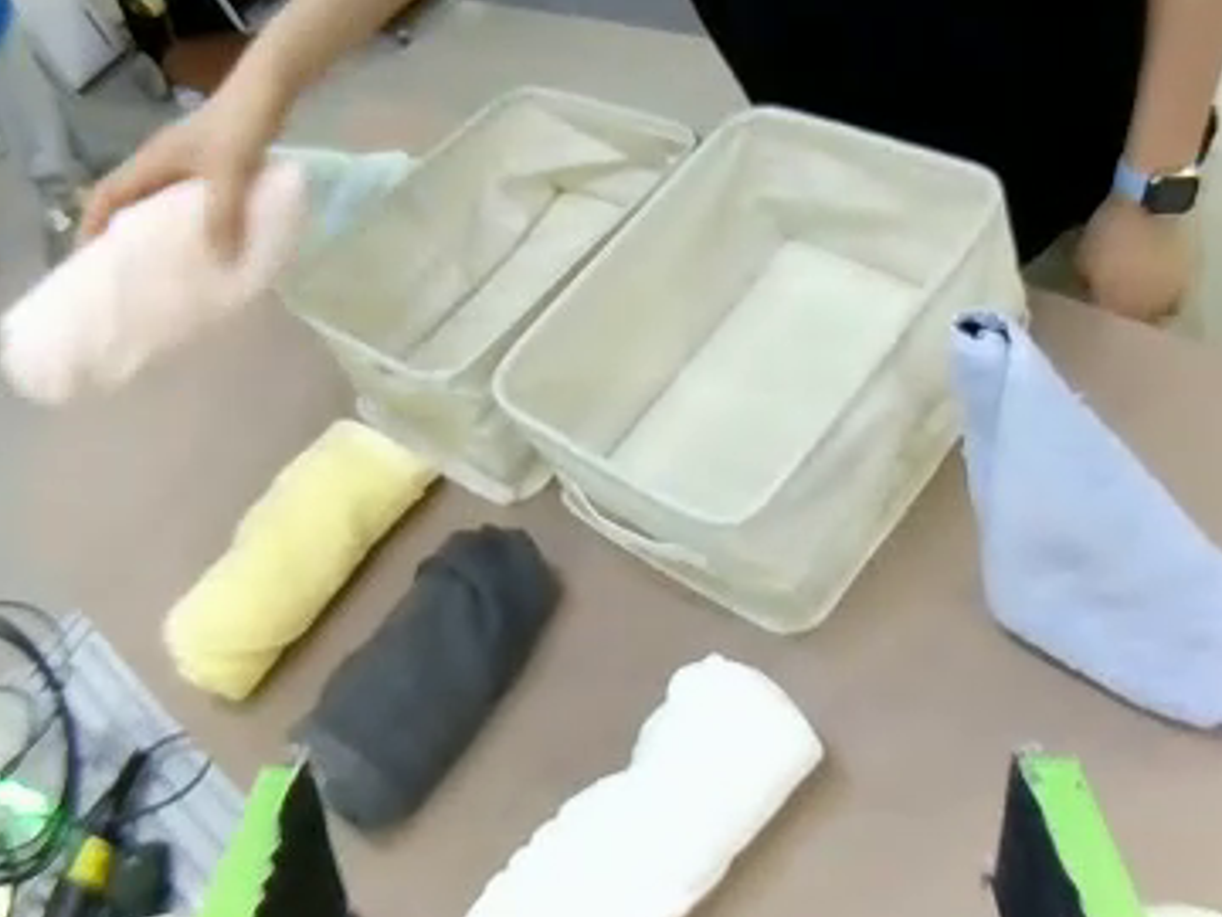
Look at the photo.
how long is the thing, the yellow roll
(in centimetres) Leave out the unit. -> 22.2
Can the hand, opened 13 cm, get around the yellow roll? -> yes
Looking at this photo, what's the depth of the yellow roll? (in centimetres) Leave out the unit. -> 84.9
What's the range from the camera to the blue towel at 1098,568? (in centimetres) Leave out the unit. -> 59.6
